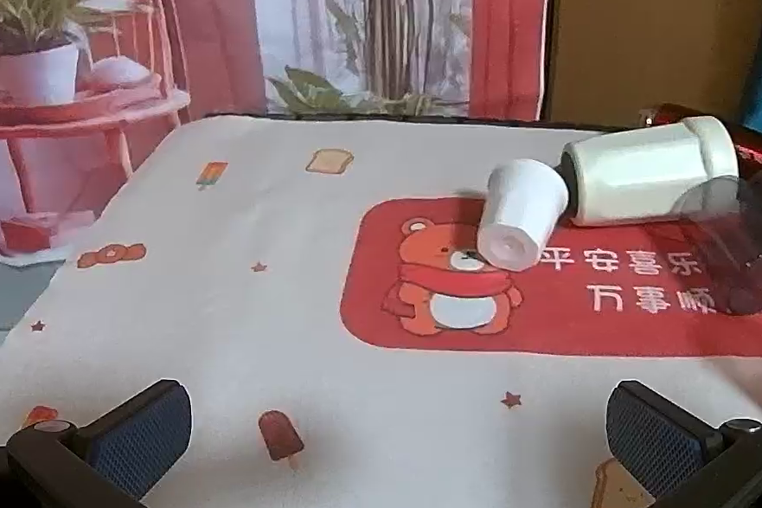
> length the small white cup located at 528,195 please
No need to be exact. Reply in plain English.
My estimate is 0.08 m.
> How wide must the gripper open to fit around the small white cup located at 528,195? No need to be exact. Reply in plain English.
0.05 m or so.
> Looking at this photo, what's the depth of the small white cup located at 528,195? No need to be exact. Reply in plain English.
The camera is 0.45 m from the small white cup located at 528,195.
